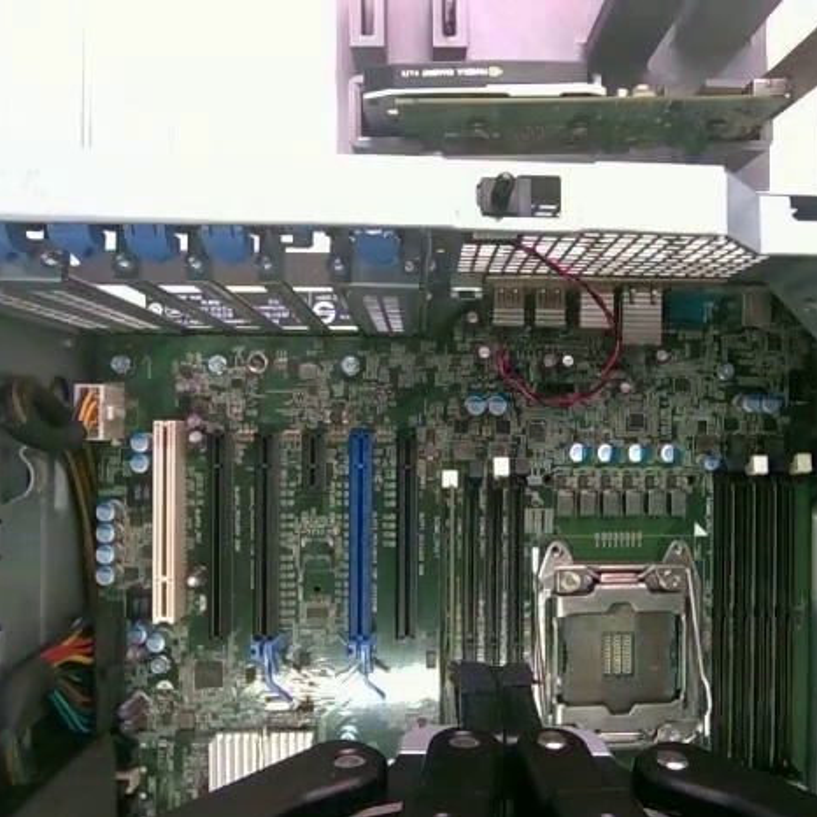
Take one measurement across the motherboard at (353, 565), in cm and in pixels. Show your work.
True size: about 28.0 cm
Opposite edges: (97, 579), (725, 546)
Size in the image = sqrt((725 - 97)^2 + (579 - 546)^2) = 629 px
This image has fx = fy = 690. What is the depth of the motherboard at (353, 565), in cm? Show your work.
Distance = focal length * true size / size in the image = 690 * 28.0 / 629 = 30.7 cm
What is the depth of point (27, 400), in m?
0.245
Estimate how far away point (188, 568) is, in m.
0.306
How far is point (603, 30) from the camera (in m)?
0.301
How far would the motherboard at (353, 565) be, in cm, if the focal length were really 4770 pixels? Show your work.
Distance = focal length * true size / size in the image = 4770 * 28.0 / 629 = 212.3 cm
